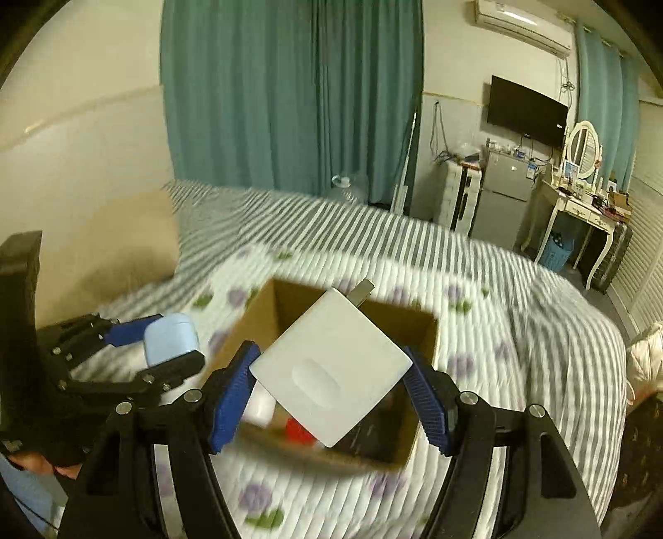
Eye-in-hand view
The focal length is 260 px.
Say which is nearer to the lens: the surface at (333, 377) or the surface at (192, 267). the surface at (333, 377)
Is the surface at (177, 129) farther from the camera than the surface at (301, 76), or is it the other way around? the surface at (301, 76)
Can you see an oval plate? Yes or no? no
